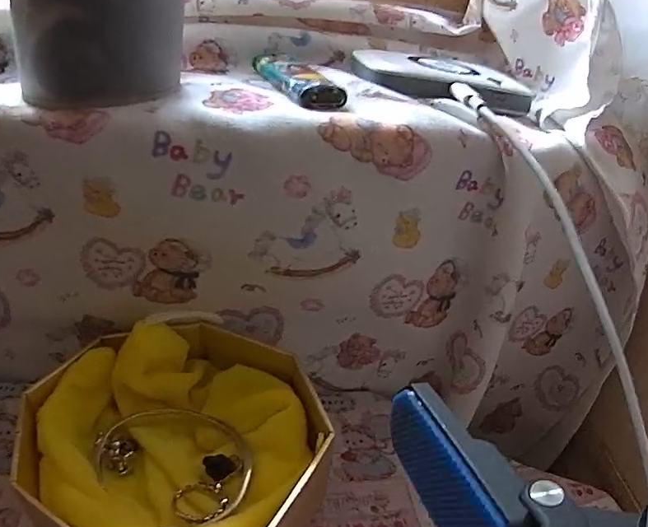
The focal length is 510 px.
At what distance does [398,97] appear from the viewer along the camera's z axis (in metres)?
0.216

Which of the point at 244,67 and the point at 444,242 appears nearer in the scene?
the point at 444,242

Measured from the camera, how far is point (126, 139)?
6.78 inches

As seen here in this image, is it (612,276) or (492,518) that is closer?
(492,518)

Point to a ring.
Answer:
[198, 504]

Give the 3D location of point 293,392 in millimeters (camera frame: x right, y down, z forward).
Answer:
(-12, 54, 210)

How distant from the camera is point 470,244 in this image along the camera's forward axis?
23.9 centimetres

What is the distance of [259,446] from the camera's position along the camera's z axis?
18.9 cm

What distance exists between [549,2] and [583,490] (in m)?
0.268

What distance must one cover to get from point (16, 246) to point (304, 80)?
14.7 cm

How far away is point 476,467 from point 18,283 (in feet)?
0.656

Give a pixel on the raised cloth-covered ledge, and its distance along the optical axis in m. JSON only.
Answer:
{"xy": [194, 183], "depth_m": 0.185}

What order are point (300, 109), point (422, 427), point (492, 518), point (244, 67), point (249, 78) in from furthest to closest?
point (244, 67)
point (249, 78)
point (300, 109)
point (422, 427)
point (492, 518)

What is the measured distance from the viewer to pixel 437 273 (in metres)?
0.242

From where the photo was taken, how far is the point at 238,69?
26.2 centimetres

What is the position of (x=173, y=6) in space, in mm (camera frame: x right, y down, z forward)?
(-58, -108, 186)

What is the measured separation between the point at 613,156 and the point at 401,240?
127mm

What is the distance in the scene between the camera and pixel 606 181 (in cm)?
21.8

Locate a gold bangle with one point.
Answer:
(186, 430)

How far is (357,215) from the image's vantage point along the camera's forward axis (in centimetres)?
20.8
